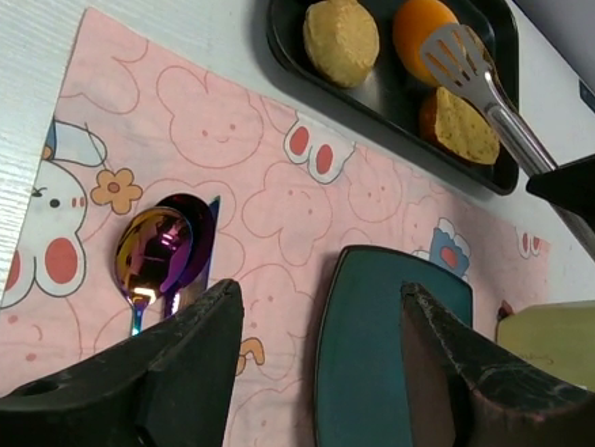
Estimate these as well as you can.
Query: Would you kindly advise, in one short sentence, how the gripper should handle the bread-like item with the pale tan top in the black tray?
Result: Grip it gently from the sides so that it isn't squashed.
Query: Can you tell how far the glossy orange-brown oval bun seen at (420, 27) is from the camera? Report lengths in cm.
Result: About 45.8 cm
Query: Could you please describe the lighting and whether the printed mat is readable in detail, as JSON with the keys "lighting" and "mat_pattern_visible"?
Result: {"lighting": "fairly even", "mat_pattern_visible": true}
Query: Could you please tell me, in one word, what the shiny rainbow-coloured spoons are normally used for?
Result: Eating
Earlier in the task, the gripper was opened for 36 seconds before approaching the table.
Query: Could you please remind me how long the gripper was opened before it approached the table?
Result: 36 seconds
Query: I'm checking: the black tray seen at (279, 31) further than 90 cm from the camera?
Result: No
